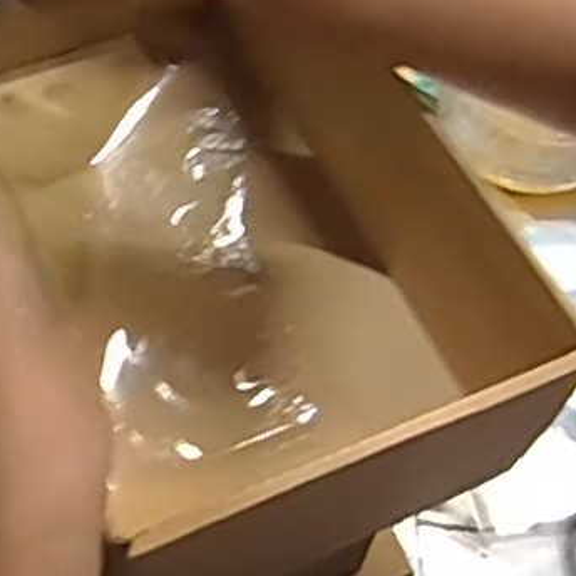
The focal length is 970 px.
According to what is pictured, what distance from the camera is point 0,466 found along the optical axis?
0.765 feet

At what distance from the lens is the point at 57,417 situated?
9.66 inches

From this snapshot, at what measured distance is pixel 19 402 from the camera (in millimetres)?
241

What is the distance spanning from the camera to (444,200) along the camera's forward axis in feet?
1.261

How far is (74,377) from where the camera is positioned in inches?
10.10

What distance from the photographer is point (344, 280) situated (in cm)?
45.9

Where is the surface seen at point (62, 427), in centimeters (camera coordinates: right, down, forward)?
(-5.7, 3.5, 24.4)

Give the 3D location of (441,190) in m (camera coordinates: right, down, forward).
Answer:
(0.060, -0.039, 0.386)

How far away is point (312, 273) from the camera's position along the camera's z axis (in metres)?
0.462

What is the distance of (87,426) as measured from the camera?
0.822 ft

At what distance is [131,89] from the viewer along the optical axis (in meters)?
0.512

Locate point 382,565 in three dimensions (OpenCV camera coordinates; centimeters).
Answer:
(4.7, 14.1, 50.4)
